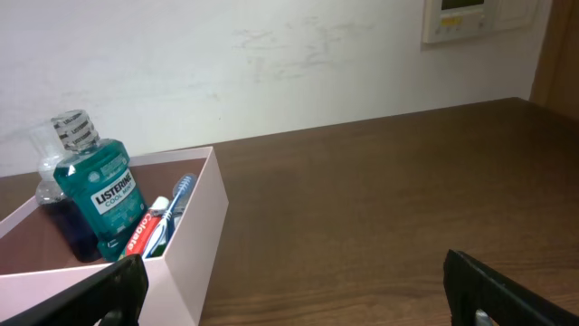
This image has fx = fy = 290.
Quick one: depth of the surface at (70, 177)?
29.0 centimeters

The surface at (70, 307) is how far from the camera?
6.7 centimeters

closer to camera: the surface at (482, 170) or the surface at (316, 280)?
the surface at (316, 280)

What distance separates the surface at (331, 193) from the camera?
42.1 centimeters

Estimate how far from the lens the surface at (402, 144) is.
52.1 centimeters

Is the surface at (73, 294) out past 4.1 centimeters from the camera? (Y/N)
Y

